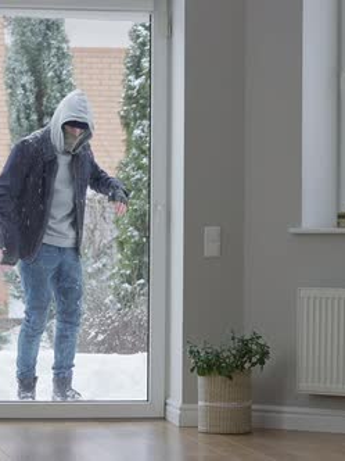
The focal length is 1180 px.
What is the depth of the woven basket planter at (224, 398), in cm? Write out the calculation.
Edge pixels: (236, 372), (236, 434)
Actual span ≈ 28.3 cm
Span in the image = 434 - 372 = 62 px
Distance = focal length * actual span / span in the image = 1180 * 28.3 / 62 = 538.6 cm
